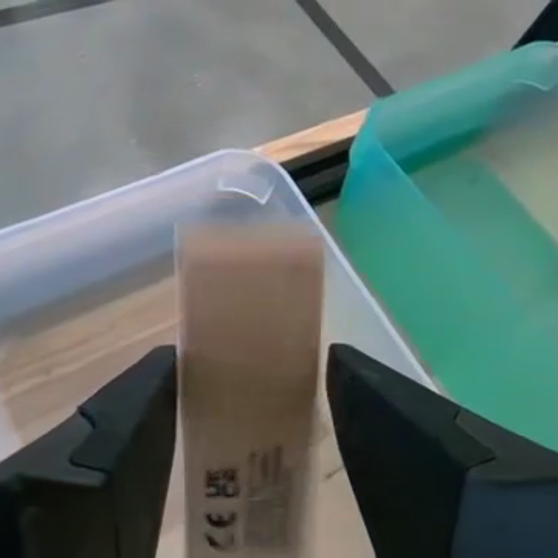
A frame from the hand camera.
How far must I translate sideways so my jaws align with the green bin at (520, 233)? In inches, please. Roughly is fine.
Right 6 in.
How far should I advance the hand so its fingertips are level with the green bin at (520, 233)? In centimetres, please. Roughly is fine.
15 cm.
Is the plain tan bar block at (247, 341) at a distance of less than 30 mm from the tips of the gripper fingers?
Yes.
